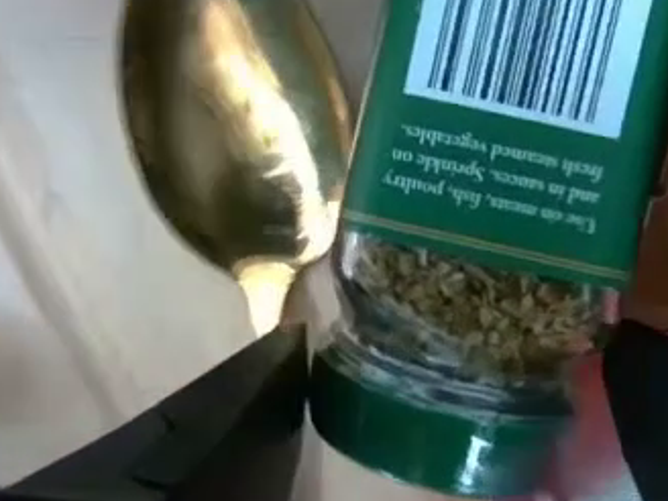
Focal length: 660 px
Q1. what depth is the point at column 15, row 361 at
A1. 14.6 centimetres.

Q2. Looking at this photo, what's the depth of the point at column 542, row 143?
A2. 7.9 centimetres.

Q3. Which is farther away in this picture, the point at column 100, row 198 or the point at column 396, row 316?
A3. The point at column 100, row 198.

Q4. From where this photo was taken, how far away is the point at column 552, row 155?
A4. 7.9 centimetres.

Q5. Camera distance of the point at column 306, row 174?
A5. 11.8 centimetres.

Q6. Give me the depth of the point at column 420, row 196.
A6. 8.2 centimetres.

